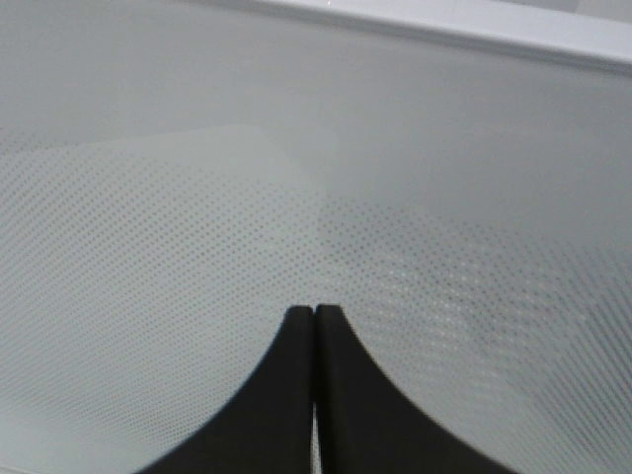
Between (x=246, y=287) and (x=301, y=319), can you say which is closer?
(x=301, y=319)

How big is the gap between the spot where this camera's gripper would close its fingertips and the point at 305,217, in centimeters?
11.5

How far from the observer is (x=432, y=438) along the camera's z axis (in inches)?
2.59

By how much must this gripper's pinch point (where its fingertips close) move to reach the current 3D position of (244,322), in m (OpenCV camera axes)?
(-0.037, 0.025, 0.136)

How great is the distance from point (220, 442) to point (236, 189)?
0.529 ft

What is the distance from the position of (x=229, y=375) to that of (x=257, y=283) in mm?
66

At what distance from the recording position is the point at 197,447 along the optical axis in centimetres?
6.4

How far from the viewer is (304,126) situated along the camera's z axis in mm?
211

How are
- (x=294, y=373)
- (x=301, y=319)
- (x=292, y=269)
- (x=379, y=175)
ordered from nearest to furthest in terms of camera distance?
(x=294, y=373), (x=301, y=319), (x=379, y=175), (x=292, y=269)

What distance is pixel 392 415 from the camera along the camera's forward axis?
0.239 ft

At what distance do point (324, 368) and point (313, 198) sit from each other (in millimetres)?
142

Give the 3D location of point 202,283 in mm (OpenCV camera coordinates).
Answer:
(-55, 34, 243)

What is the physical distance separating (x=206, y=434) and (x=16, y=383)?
0.274 metres

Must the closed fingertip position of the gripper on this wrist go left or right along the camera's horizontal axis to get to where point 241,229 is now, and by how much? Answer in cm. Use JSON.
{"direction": "left", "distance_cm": 3.4}

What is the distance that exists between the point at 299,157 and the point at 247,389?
147 millimetres

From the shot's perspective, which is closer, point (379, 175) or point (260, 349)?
point (379, 175)

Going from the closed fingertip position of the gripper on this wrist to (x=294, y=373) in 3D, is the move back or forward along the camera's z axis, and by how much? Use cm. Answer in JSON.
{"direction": "back", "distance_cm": 3.6}

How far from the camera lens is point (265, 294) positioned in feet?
0.819

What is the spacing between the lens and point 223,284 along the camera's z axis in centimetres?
24.3

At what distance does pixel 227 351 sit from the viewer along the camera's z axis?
0.265 m

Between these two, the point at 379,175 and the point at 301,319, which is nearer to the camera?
the point at 301,319

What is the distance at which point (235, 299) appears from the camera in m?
0.249

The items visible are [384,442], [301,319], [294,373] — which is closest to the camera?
[384,442]

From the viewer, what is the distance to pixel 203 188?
219mm

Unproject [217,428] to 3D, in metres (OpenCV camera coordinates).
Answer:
(-0.014, 0.030, 0.069)

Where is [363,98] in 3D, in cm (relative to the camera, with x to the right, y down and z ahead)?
(2.1, -4.9, 20.3)

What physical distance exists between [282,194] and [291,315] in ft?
0.387
